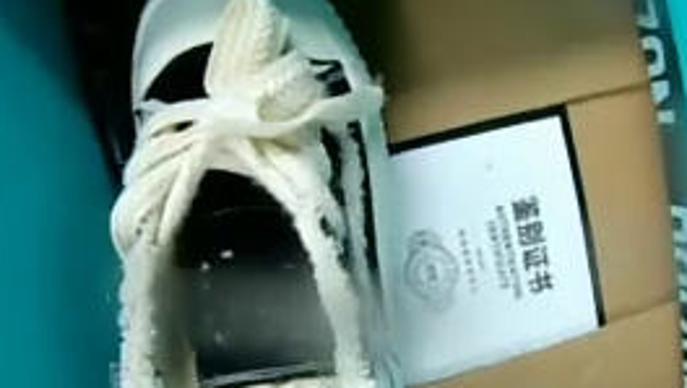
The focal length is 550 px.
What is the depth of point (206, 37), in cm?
18.1
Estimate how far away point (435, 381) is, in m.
0.267
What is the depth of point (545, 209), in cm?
25.9
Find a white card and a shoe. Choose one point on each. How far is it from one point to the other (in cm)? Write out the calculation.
White card: pixel (495, 279), depth ≈ 26.3 cm
Shoe: pixel (248, 214), depth ≈ 18.1 cm
Gap across the image ≈ 10.1 cm
Depth gap = 26.3 - 18.1 = 8.2 cm
Total distance = sqrt(gap across the image^2 + depth gap^2) = sqrt(10.1^2 + 8.2^2) = 13.0 cm
